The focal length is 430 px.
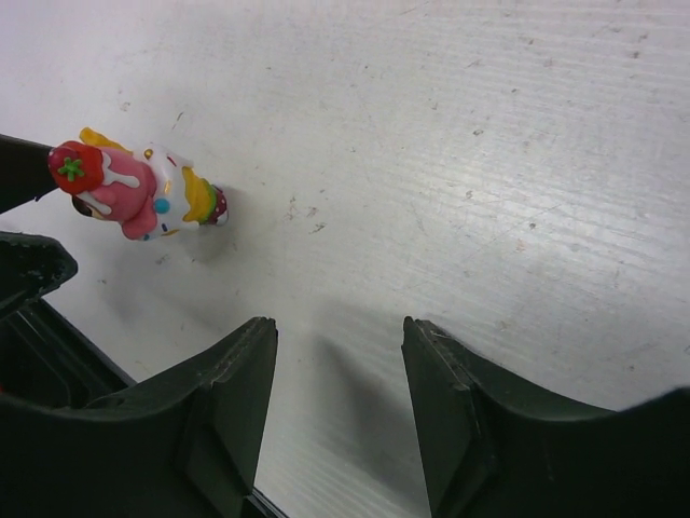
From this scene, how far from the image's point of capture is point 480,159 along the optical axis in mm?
148

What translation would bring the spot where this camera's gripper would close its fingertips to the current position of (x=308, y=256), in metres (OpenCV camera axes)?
(-0.011, -0.019, 0.030)

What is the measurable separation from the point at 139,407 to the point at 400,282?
0.105 metres

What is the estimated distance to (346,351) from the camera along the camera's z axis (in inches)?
6.51

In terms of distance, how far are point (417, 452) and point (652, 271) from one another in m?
0.094

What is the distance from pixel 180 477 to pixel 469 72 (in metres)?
0.151

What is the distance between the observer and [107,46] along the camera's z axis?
10.79 inches

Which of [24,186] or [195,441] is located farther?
[24,186]

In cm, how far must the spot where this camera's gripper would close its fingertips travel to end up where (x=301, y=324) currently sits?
3.3

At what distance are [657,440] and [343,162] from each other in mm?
152

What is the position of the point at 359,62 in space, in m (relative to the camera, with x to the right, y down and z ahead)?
(0.007, -0.082, 0.176)

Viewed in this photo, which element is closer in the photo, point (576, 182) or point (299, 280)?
point (576, 182)

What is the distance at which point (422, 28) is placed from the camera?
0.164 metres

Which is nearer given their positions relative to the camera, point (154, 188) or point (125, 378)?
point (154, 188)

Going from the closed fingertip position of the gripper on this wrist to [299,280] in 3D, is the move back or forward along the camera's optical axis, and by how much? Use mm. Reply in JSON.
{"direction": "forward", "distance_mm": 31}

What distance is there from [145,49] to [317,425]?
23.7 centimetres

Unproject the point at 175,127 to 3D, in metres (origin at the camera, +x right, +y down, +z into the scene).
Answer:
(-0.092, -0.071, 0.231)

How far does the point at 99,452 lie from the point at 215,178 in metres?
0.179

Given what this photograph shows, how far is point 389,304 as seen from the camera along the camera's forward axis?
0.159 m

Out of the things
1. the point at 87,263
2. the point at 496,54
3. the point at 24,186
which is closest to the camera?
the point at 496,54

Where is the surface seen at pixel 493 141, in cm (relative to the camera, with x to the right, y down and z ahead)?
(5.2, -4.0, 14.6)

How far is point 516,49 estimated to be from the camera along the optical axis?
0.145 metres

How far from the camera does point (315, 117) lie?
185mm

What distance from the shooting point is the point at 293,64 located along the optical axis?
0.637ft

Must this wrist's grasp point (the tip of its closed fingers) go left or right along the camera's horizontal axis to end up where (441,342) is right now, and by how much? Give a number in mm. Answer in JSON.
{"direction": "right", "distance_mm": 30}

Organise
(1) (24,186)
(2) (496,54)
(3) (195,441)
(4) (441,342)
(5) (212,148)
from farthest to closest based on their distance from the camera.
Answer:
(5) (212,148), (1) (24,186), (2) (496,54), (4) (441,342), (3) (195,441)

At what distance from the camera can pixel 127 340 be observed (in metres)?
0.232
